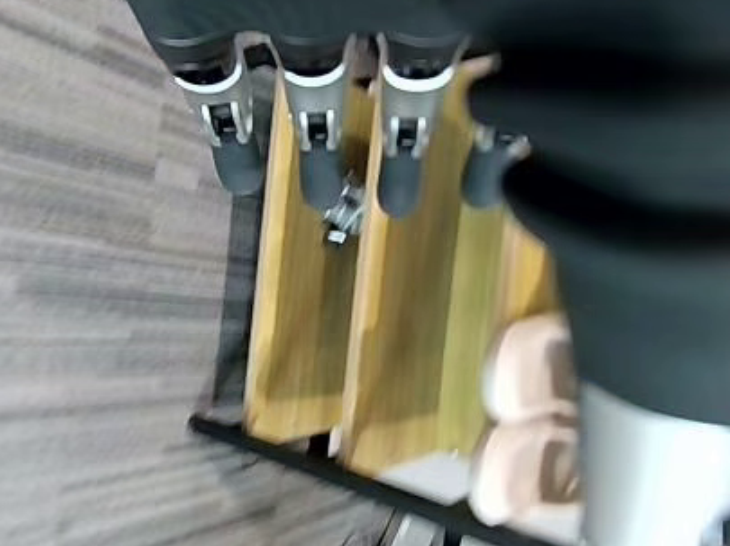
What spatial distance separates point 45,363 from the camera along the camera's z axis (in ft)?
2.295

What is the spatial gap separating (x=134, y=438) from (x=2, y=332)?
0.757 feet

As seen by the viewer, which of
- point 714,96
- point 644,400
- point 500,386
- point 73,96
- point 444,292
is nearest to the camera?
point 714,96

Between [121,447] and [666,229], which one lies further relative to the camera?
[121,447]

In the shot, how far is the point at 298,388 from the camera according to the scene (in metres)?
0.877

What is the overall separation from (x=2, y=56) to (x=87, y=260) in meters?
0.240

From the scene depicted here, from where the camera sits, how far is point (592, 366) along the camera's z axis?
8.4cm

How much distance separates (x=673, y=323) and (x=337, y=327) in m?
0.864

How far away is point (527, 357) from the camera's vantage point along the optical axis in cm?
59.9

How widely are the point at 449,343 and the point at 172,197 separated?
0.465 m

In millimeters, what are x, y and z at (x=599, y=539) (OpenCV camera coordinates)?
(46, 53, 106)

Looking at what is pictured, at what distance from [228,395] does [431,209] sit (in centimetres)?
44.6

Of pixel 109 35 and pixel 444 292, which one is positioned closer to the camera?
pixel 109 35

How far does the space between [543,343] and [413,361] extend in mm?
238

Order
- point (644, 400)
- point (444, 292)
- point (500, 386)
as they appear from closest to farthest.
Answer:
point (644, 400), point (500, 386), point (444, 292)

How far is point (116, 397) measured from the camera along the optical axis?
0.773m

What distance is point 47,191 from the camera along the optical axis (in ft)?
2.250

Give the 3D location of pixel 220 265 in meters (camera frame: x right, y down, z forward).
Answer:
(-0.223, -0.010, 0.885)

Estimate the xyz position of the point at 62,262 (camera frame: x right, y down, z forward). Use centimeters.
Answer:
(-36.7, -1.2, 70.6)

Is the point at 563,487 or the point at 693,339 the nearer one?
the point at 693,339

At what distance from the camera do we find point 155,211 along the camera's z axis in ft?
2.604

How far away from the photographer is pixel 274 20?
9.0 cm

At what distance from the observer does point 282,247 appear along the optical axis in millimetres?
831
